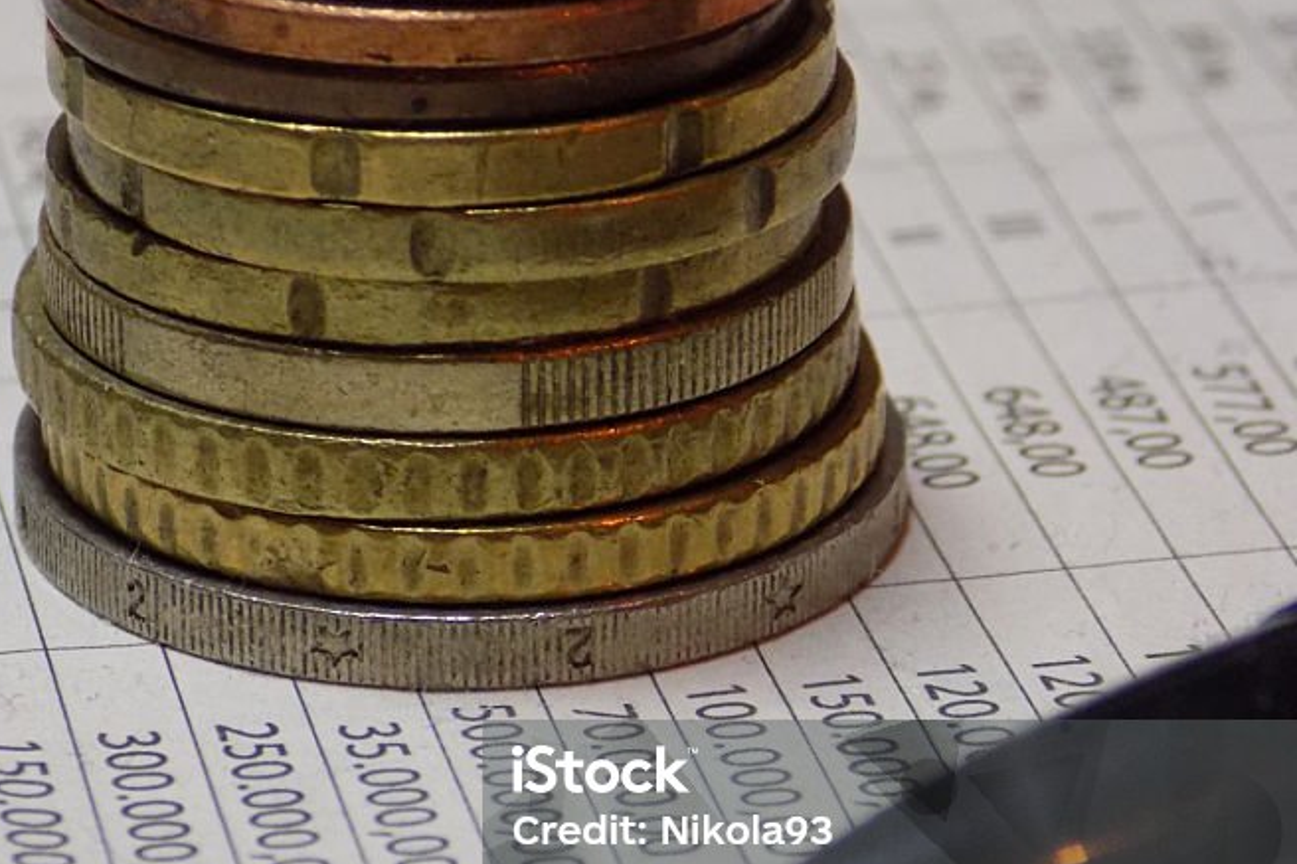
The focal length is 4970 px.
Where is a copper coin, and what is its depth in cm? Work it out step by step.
Location: (394, 89)
Endpoints: (54, 28), (772, 46)
Size in pixels = sqrt((772 - 54)^2 + (46 - 28)^2) = 718 px
Real size ≈ 2.0 cm
Depth = focal length * real size / size in pixels = 4970 * 2.0 / 718 = 13.8 cm
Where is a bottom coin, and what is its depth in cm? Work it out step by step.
Location: (453, 629)
Endpoints: (34, 562), (866, 580)
Size in pixels = sqrt((866 - 34)^2 + (580 - 562)^2) = 832 px
Real size ≈ 2.4 cm
Depth = focal length * real size / size in pixels = 4970 * 2.4 / 832 = 14.3 cm
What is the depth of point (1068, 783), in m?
0.128
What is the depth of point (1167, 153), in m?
0.181
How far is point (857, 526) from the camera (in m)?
0.150
